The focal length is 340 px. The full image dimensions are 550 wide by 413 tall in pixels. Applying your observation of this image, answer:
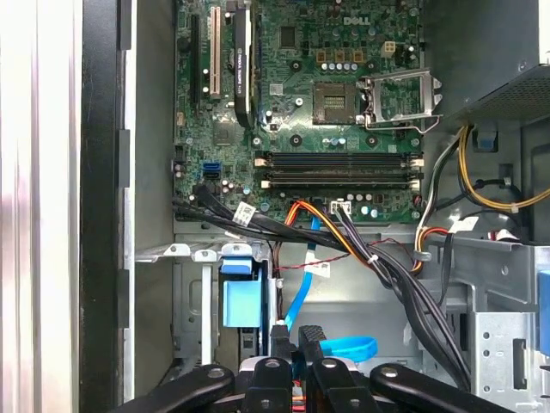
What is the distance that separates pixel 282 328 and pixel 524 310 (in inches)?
5.74

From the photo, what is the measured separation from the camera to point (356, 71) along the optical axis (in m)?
0.337

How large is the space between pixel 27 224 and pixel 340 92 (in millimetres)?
352

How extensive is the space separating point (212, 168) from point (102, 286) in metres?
0.175

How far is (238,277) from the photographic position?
0.646 feet

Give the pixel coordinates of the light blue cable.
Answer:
(345, 347)

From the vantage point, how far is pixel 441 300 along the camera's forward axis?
10.27 inches

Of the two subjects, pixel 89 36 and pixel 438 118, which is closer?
pixel 89 36

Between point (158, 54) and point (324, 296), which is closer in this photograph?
point (158, 54)

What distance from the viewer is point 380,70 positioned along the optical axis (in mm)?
337

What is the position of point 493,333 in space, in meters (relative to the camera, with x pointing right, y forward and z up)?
(0.124, 0.190, -0.069)

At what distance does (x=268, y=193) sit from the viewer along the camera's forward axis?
33.3cm

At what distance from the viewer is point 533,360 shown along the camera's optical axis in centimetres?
19.0

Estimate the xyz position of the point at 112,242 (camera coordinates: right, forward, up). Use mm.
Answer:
(-85, 179, -17)

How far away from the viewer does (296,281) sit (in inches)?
13.74

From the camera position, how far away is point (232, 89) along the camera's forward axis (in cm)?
33.8

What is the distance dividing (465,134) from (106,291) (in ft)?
1.069

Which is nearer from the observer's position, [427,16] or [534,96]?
[534,96]
